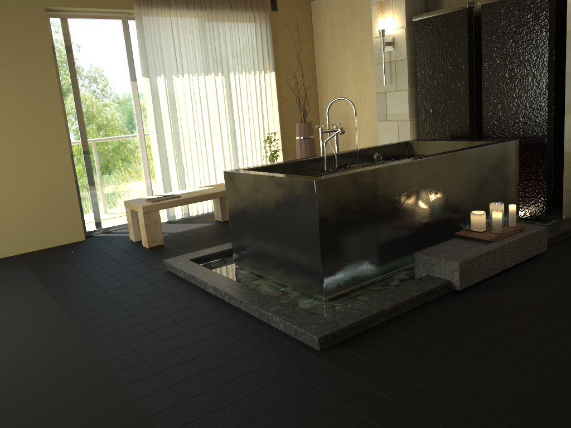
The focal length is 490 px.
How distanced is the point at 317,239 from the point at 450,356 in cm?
98

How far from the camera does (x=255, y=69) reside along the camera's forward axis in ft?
20.0

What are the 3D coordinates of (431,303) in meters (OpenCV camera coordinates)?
(0.83, 0.55, 2.82)

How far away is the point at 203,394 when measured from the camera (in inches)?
83.2

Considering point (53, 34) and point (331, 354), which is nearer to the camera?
point (331, 354)

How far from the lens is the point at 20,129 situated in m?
4.71

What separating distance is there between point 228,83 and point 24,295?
3.37 m

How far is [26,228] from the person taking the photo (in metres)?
4.83

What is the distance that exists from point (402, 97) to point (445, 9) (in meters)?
0.94

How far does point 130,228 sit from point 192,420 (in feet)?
10.7

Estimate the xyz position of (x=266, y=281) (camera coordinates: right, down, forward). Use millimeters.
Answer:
(-132, 513, 3397)

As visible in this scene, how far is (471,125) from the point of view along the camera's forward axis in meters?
4.64

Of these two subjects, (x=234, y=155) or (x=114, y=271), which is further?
(x=234, y=155)

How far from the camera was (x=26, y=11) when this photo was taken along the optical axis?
4.64 m

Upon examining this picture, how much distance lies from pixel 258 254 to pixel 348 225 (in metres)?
0.77

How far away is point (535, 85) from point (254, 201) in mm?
2565

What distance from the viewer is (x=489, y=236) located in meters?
3.20

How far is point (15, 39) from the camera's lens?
15.1 feet

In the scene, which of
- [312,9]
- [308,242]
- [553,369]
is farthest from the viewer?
[312,9]

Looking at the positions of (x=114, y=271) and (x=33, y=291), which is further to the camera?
(x=114, y=271)

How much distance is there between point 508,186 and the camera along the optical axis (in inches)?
156

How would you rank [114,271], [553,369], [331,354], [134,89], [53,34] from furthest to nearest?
[134,89] > [53,34] > [114,271] > [331,354] > [553,369]

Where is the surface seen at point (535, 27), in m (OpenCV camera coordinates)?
(2.01, -1.44, 3.98)
